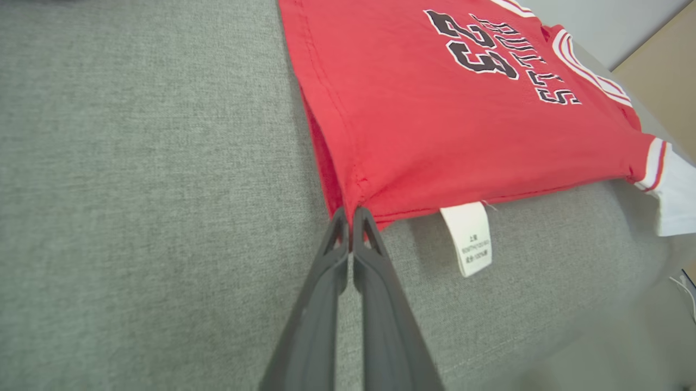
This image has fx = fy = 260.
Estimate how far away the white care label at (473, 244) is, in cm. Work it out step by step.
True span ≈ 3.2 cm
Edges: (461, 205), (482, 269)
Span in pixels = √((482 - 461)² + (269 - 205)²) = 67 px
Distance from the camera = focal length × true span / span in pixels = 260 × 3.2 / 67 = 12.4 cm
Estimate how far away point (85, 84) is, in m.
0.107
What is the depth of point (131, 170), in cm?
10.1
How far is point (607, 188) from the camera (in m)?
0.230
